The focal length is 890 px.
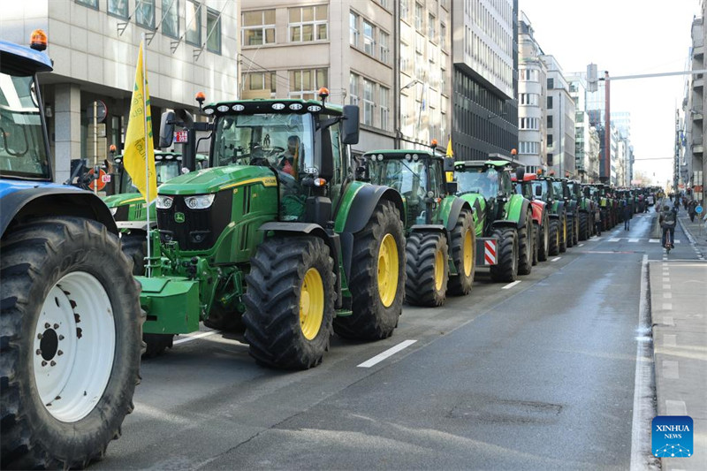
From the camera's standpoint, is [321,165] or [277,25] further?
[277,25]

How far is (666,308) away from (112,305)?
9.51 metres

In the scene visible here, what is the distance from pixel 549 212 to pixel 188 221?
21.4m

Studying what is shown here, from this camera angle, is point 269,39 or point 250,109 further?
point 269,39

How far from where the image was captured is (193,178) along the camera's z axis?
8.67 metres

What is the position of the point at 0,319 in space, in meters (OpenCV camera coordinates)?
(-1.71, 0.41, 4.32)

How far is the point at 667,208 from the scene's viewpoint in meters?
30.2

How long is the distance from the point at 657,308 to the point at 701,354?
3953mm

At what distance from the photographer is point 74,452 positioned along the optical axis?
480 centimetres

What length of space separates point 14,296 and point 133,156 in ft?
15.2

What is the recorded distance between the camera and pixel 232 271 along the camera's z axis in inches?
339

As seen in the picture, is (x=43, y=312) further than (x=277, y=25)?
No

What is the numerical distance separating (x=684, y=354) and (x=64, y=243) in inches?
256

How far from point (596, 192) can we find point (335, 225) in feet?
127

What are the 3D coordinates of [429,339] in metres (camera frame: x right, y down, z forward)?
(0.91, 1.24, 10.64)

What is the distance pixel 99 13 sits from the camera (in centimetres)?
2603

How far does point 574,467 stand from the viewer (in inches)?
215

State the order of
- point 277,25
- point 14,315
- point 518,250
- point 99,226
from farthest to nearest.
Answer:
point 277,25 → point 518,250 → point 99,226 → point 14,315

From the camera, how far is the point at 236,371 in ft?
28.0

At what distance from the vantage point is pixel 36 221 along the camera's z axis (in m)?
4.77

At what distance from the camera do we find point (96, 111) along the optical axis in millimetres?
7883

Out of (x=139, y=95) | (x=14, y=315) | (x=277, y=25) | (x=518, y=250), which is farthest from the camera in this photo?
(x=277, y=25)

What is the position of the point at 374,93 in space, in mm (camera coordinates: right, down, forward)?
(1123, -7695, 48281)
